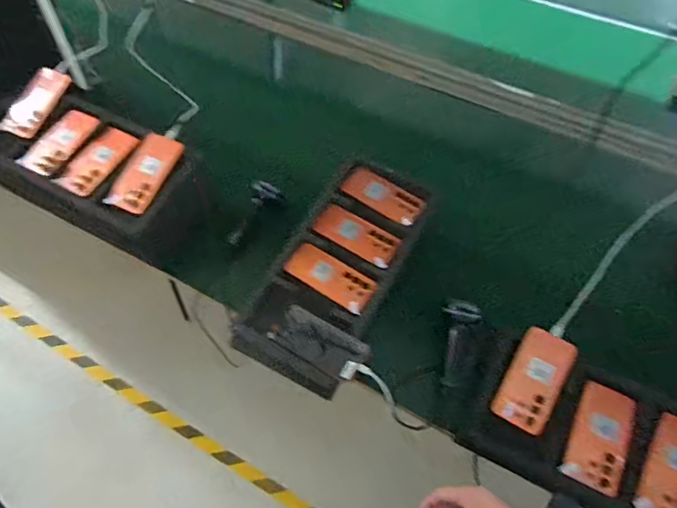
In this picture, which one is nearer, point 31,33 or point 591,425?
point 591,425

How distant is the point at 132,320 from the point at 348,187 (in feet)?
3.29

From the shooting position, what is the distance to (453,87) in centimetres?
137.1

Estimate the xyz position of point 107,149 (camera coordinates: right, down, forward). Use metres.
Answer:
(-0.485, -0.220, 0.909)

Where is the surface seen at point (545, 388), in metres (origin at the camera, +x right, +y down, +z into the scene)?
(0.337, 0.224, 0.777)

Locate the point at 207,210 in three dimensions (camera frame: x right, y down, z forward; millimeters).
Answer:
(-279, -92, 933)

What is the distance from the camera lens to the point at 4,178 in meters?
0.98

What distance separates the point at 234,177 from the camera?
3.199 ft

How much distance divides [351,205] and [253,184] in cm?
22.1

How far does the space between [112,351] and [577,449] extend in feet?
4.80

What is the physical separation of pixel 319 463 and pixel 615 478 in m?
1.03

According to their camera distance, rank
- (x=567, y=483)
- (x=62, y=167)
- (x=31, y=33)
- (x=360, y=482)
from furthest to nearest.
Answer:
(x=360, y=482) → (x=31, y=33) → (x=62, y=167) → (x=567, y=483)

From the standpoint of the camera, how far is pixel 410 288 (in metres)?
0.87

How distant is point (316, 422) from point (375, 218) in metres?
0.92

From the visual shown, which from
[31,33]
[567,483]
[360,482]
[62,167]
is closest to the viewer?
[567,483]

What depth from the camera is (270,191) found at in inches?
39.39

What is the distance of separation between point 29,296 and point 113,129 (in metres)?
1.11

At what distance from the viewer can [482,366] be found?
0.81 metres

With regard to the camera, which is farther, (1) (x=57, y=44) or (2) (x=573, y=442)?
(1) (x=57, y=44)

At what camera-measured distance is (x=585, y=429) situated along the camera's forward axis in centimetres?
74.9

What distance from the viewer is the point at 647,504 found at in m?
0.70

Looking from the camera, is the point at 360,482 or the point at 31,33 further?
the point at 360,482

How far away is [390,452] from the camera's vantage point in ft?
4.82
